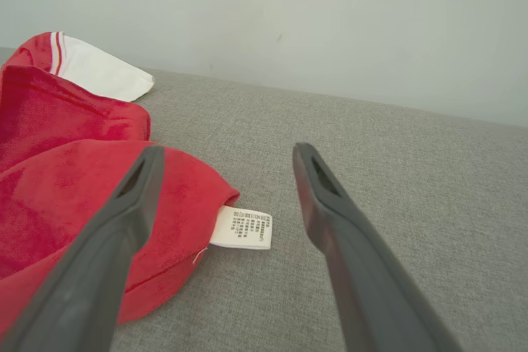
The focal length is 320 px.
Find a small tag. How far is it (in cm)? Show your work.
Position in the image: (243, 226)
Edges: (215, 224), (271, 234)
Size in the image = sqrt((271 - 215)^2 + (234 - 224)^2) = 57 px
Actual size: about 3.2 cm
Distance = focal length * actual size / size in the image = 320 * 3.2 / 57 = 18.0 cm
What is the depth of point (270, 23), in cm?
49.2
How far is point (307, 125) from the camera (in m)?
0.298
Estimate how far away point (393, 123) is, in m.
0.305
